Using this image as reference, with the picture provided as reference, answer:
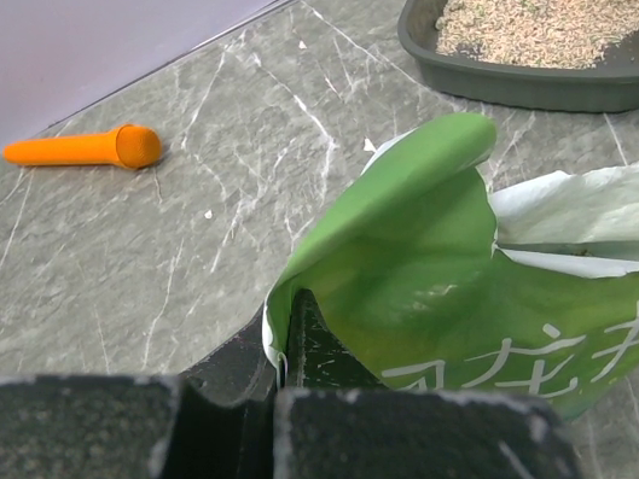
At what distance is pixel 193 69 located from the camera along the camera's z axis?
0.620m

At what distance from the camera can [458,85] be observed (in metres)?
0.453

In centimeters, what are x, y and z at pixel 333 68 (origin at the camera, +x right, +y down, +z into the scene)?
(1.7, -19.9, 54.7)

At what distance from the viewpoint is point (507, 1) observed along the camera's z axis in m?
0.511

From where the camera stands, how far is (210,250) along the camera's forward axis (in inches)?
18.27

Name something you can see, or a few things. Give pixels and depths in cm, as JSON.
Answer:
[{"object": "box", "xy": [510, 77], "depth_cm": 40.2}, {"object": "litter", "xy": [539, 16], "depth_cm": 48.5}]

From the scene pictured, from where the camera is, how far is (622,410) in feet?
1.006

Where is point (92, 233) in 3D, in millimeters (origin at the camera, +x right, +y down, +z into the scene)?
(-252, -7, 521)

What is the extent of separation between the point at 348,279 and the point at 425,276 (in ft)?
0.083

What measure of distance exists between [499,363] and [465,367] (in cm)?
1.3

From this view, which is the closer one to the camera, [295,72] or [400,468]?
[400,468]

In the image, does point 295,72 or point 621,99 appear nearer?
point 621,99

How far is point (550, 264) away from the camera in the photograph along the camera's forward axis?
0.152 m

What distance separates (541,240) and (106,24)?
61.9 centimetres

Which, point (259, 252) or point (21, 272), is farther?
point (21, 272)

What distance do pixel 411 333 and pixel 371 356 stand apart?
15mm

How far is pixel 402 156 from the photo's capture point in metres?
0.127

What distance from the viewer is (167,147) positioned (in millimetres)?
557
